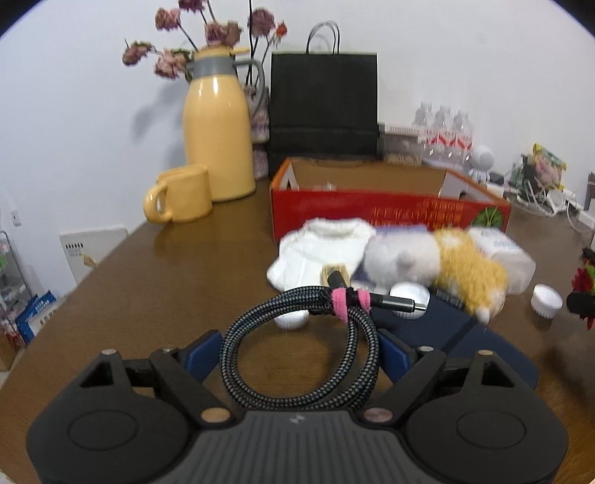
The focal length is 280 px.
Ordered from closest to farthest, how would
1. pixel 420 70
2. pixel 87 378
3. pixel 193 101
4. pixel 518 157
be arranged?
pixel 87 378, pixel 193 101, pixel 420 70, pixel 518 157

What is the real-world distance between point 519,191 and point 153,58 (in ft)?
4.007

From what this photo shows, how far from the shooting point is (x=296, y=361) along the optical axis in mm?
191

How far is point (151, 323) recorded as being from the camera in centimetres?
22.3

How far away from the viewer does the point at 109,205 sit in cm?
80.9

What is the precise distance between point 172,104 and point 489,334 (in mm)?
883

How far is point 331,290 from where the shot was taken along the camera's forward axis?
6.37 inches

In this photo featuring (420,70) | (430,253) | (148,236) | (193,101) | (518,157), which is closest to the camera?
(430,253)

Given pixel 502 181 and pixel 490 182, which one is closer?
pixel 490 182

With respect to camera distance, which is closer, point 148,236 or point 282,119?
point 148,236

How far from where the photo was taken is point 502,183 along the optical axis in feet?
2.218

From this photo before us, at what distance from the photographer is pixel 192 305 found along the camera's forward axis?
0.246 m

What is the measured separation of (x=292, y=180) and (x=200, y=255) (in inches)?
9.28

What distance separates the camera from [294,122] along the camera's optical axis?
59.1 cm

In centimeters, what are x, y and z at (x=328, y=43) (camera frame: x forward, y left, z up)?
(55.9, -8.1, 61.0)

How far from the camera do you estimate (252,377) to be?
178 millimetres

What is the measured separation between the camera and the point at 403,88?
0.611 meters

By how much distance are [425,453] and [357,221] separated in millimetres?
264

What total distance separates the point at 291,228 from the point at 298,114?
40.1cm

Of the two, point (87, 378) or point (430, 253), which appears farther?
point (430, 253)

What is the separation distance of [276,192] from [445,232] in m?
0.188

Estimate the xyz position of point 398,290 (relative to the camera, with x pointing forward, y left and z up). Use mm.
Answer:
(196, -75, -16)

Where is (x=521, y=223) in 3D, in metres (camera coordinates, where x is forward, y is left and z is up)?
(0.439, -0.474, 0.096)
